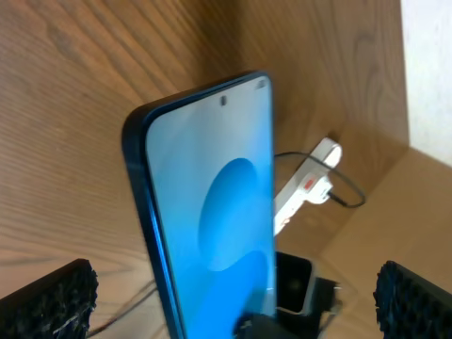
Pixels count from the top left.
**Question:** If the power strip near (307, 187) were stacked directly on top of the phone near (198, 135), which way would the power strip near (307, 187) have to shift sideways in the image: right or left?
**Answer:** Left

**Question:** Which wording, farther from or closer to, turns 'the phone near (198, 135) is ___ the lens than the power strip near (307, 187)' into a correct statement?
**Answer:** Closer to

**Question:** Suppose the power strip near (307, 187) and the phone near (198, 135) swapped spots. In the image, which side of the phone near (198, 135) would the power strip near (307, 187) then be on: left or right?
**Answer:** Left

